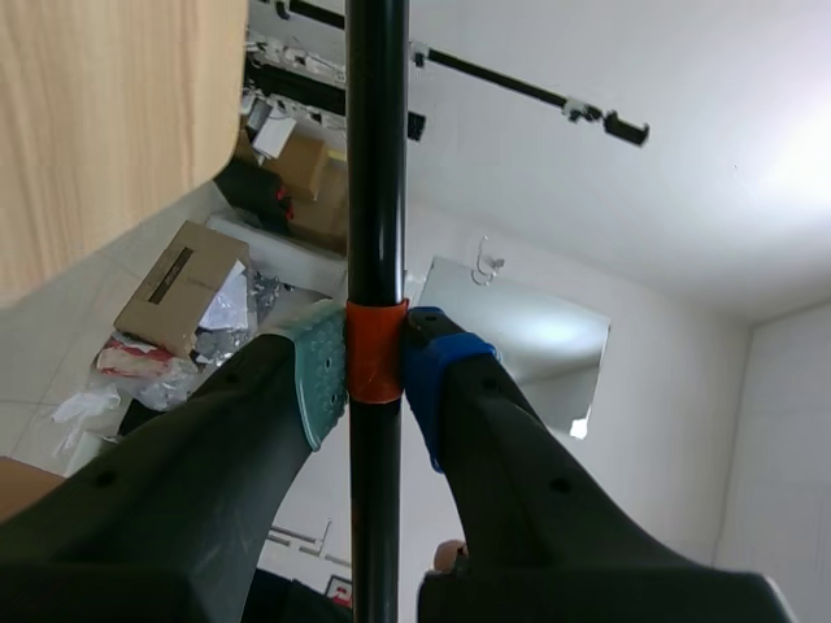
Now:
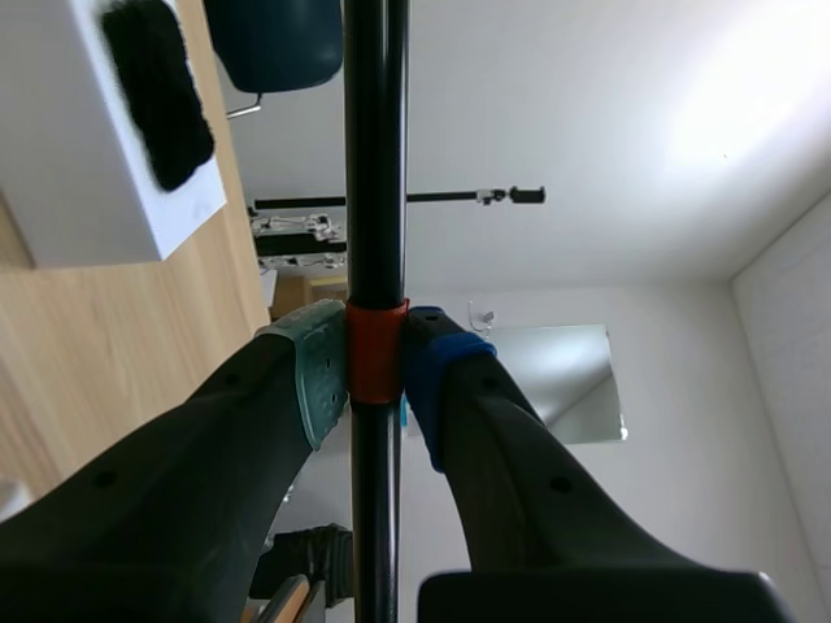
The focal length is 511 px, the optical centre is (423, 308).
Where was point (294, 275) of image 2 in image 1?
[313, 137]
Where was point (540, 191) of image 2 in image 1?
[643, 130]
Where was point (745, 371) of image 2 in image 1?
[726, 420]
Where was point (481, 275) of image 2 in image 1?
[508, 216]
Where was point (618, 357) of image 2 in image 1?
[610, 355]
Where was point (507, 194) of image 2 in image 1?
[602, 117]
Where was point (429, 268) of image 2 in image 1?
[458, 186]
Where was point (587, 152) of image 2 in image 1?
[689, 123]
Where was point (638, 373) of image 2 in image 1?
[621, 379]
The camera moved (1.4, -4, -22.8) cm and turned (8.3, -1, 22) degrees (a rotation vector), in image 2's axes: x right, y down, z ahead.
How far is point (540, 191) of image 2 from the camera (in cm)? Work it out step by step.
Match in image 1: (643, 130)
Lens distortion: small
Corrected for the turn = (643, 130) rotated by (-8.3, 1, -22) degrees = (577, 140)
Disparity in y = 140 − 191 = -51 px
Pixels from centre = 140 − 308 = -168 px
Depth = (focal length × move down − pixels from centre × move ahead) ÷ disparity = (511 × (-4) − (-168) × (-22.8)) ÷ (-51) = (-2044 − 3830.4) ÷ (-51) = -5874.4 ÷ (-51) = 115.2 cm
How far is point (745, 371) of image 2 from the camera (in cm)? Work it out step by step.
Match in image 1: (726, 420)
Lens distortion: small
Corrected for the turn = (726, 420) rotated by (-8.3, 1, -22) degrees = (781, 370)
Disparity in x = 781 − 745 = 36 px
Pixels from centre = 781 − 423 = 358 px
Depth = (focal length × move right − pixels from centre × move ahead) ÷ disparity = (511 × 1.4 − 358 × (-22.8)) ÷ 36 = (715.4 − (-8162.4)) ÷ 36 = 8877.8 ÷ 36 = 246.6 cm
